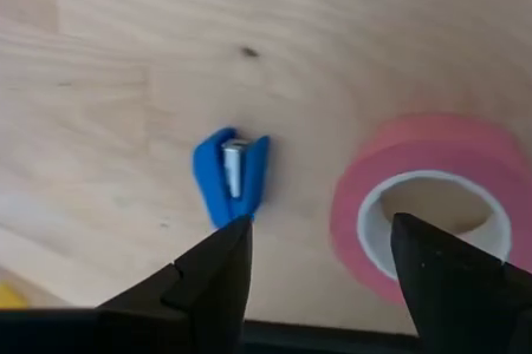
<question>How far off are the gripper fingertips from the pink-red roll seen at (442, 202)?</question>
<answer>0.049 meters.</answer>
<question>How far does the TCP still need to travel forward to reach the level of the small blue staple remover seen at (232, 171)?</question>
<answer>0.037 meters.</answer>
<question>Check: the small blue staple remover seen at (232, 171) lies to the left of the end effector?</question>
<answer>Yes.</answer>
